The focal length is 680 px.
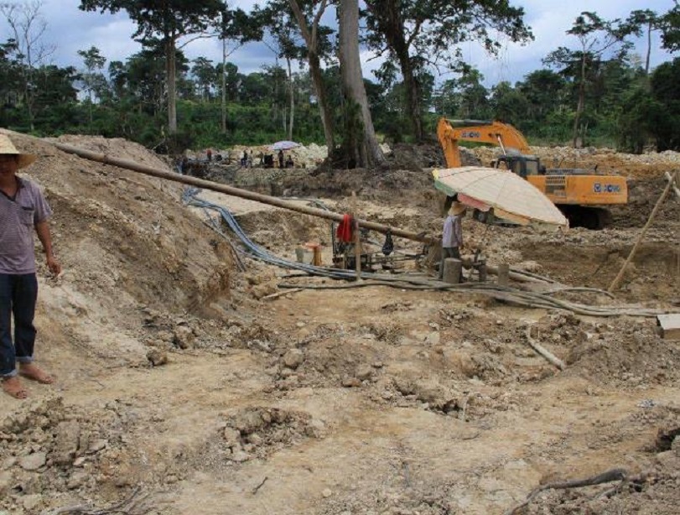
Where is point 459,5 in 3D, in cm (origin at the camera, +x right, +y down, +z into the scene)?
(385, -809, 2192)

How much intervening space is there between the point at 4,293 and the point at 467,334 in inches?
183

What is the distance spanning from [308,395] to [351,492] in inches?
51.0

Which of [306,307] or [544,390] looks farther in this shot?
[306,307]

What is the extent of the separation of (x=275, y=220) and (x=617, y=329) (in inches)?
321

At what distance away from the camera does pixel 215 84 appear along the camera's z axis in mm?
62406

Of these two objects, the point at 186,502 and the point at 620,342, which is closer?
the point at 186,502

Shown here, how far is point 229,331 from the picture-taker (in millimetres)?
6547

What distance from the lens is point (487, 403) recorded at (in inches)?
205

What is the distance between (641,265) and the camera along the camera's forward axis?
37.9 ft

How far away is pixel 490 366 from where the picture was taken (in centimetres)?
617

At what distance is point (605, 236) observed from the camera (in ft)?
40.7

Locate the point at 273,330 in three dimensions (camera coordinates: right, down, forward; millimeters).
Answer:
(-685, 750, 7059)

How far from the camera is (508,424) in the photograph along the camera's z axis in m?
4.81

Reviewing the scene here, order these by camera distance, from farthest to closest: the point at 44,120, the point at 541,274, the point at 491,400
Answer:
1. the point at 44,120
2. the point at 541,274
3. the point at 491,400

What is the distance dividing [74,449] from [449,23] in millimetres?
23760

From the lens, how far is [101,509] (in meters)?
3.41

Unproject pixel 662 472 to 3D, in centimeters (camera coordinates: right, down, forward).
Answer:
(159, 106, 336)

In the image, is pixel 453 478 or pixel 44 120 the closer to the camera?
pixel 453 478

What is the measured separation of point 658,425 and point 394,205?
12.7m

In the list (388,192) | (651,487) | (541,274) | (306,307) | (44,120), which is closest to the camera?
(651,487)

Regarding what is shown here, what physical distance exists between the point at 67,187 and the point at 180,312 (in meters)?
1.65

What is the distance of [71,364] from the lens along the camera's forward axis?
4.83 metres
